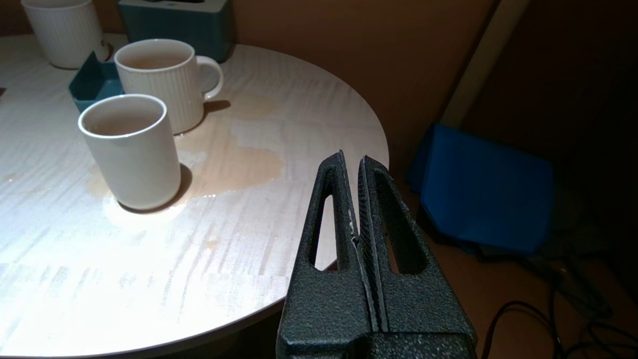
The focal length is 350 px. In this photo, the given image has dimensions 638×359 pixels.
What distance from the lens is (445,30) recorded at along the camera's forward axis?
691mm

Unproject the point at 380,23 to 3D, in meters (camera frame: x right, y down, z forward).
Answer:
(0.122, -0.308, 0.684)

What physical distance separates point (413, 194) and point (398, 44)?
0.35 metres

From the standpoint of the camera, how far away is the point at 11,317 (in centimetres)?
27.6

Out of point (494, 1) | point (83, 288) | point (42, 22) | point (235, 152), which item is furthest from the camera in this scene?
point (494, 1)

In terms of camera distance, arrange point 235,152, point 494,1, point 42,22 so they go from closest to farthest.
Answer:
point 235,152, point 42,22, point 494,1

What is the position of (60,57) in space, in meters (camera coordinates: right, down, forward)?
(-0.413, -0.195, 0.563)

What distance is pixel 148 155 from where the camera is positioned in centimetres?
32.2

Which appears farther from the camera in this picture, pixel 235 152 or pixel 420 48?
pixel 420 48

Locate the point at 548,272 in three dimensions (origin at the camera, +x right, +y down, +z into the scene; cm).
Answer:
(45.8, 18.5, 67.7)

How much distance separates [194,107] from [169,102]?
0.04 meters

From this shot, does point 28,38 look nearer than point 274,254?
No

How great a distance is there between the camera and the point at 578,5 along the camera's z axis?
0.60 metres

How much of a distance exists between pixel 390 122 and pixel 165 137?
0.62m

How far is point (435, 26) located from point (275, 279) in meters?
0.61

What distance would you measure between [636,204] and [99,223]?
890mm

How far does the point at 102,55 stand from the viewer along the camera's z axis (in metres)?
0.60

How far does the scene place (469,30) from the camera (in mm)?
691

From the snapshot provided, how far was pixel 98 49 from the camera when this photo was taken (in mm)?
585

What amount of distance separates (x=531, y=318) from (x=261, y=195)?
21.89 inches

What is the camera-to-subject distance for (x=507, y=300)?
0.64 meters

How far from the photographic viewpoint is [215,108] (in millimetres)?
524

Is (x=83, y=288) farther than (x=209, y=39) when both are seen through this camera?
No
